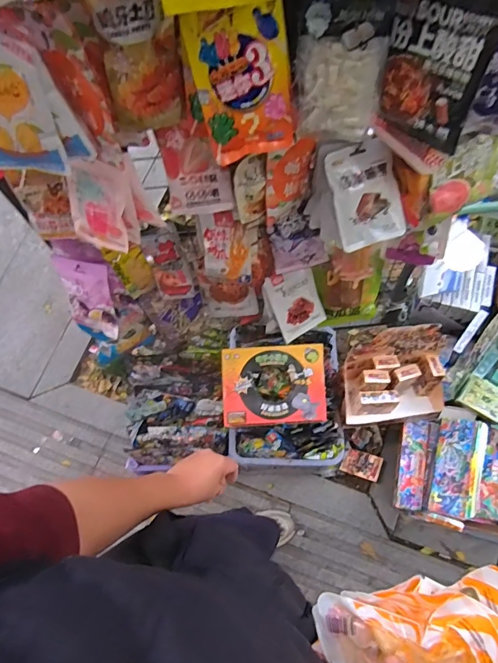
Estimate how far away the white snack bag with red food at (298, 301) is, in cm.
108.4
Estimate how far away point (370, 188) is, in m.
0.729
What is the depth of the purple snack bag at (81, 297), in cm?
92.6
